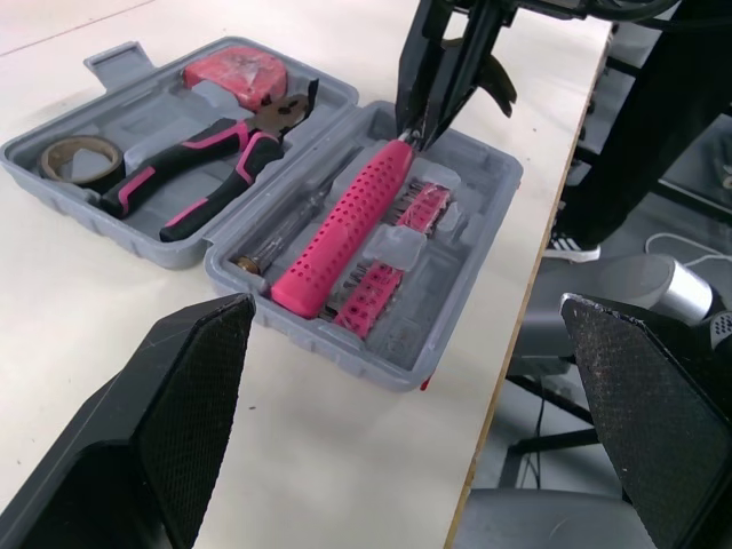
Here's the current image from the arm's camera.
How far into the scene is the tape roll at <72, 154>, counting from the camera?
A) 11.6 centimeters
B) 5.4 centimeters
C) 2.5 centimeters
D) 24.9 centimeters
D
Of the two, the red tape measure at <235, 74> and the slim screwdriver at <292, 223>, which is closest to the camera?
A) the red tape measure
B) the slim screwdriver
B
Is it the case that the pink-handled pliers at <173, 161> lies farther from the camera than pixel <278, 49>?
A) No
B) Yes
A
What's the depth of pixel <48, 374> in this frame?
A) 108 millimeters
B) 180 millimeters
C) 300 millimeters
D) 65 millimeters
B
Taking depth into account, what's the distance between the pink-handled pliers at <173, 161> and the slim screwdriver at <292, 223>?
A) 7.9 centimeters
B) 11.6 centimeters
A
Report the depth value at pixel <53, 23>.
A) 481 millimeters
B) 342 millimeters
B
